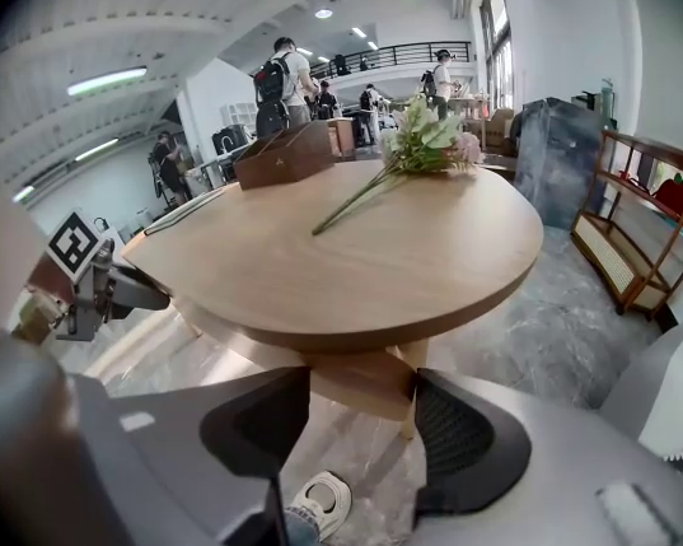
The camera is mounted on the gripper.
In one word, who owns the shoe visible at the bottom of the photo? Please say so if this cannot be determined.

Unknown

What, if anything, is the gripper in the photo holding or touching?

The gripper does not appear to be holding or touching anything.

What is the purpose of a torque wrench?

A torque wrench is used to tighten a fastener to a specified torque.

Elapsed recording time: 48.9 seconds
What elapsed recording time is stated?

48.9 seconds

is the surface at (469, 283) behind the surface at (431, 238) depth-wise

No.

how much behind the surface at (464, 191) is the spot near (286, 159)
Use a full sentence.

In this image, the spot near (286, 159) is behind the surface at (464, 191) by roughly 165 mm.

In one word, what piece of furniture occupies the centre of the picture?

Table

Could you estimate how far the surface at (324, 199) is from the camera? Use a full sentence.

From where the picture was taken, the surface at (324, 199) is about 218 mm away.

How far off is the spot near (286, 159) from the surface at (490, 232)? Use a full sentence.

A string stretched from the surface at (490, 232) to the spot near (286, 159) would measure 366 mm.

